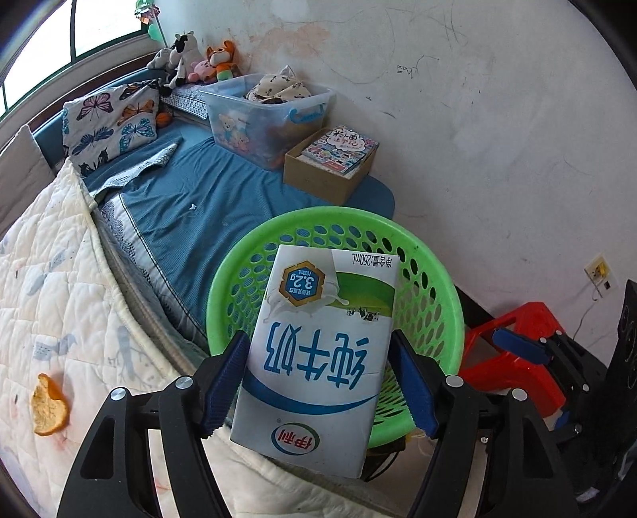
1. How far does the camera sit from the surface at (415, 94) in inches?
21.3 inches
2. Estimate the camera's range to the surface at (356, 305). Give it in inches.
4.2 inches
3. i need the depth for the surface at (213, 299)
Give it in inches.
8.5 inches
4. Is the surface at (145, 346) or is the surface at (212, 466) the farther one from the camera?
the surface at (145, 346)
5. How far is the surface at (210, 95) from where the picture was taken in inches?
24.5 inches
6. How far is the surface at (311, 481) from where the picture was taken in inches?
4.8 inches
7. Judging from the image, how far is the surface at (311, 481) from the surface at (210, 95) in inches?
38.0 inches
